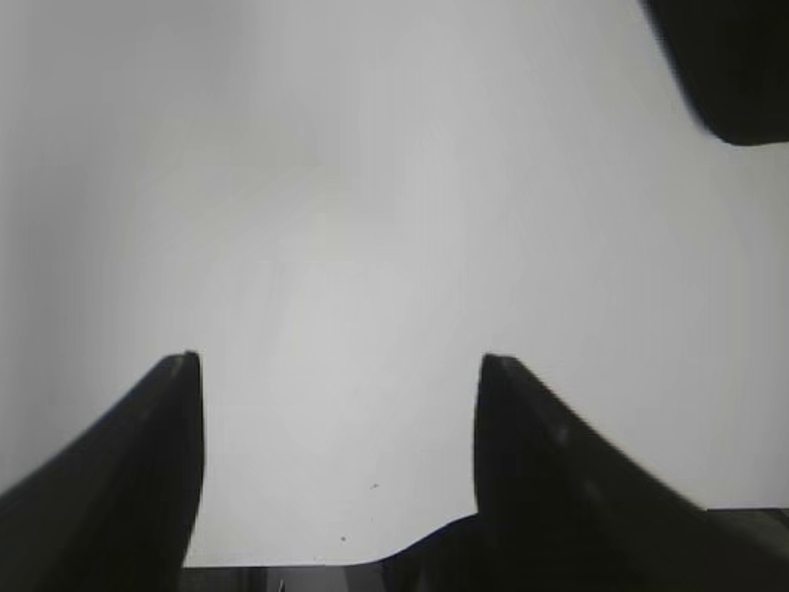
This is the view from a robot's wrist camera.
Compared with the jaws, the bag at (727, 0) is off to the right.
The along-axis distance from the fingertips to the bag at (727, 0) works out to 16.2 centimetres.
